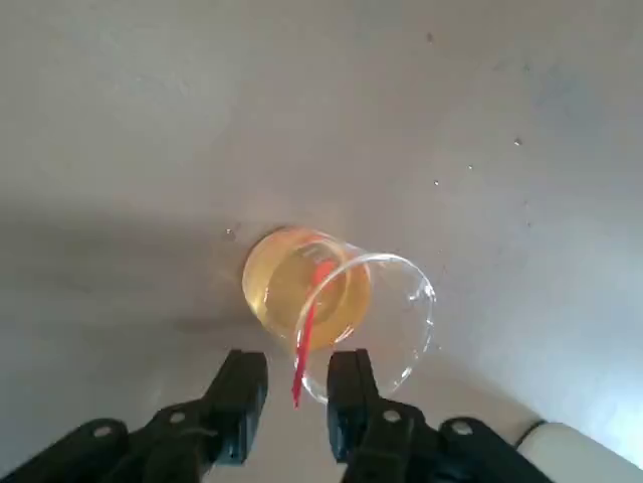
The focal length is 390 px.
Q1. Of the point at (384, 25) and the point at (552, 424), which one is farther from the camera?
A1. The point at (552, 424)

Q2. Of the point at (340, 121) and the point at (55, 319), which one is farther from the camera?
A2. The point at (340, 121)

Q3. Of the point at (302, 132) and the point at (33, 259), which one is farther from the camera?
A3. The point at (302, 132)

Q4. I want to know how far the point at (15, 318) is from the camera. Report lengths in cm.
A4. 19.8 centimeters

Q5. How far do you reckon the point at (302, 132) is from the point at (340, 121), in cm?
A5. 2.8 centimeters

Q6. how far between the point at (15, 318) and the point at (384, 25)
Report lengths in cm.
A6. 27.4 centimeters

